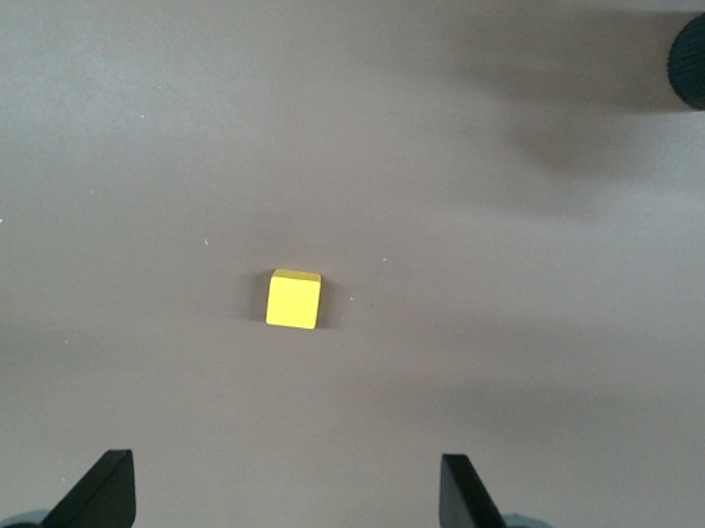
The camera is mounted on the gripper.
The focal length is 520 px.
Report the depth value at the yellow block seen at (294,291). Roughly is fine.
Answer: about 511 millimeters
Measure how far the yellow block seen at (294,291) sits above or below the gripper's centerline in the wrist view. Roughly is fine.
Answer: 5 millimeters up
